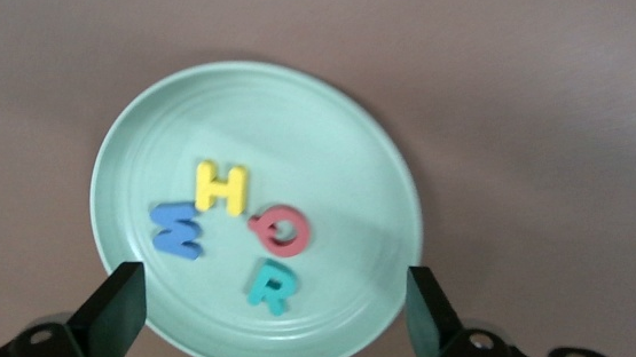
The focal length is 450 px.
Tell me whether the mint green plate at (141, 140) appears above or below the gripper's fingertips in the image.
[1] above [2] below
[1] above
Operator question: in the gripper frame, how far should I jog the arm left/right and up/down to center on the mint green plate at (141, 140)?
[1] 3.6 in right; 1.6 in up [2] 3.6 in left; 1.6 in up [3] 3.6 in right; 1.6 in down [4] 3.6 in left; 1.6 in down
[2] 3.6 in left; 1.6 in up
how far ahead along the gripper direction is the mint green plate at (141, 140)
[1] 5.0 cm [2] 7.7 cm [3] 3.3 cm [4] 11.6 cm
[4] 11.6 cm
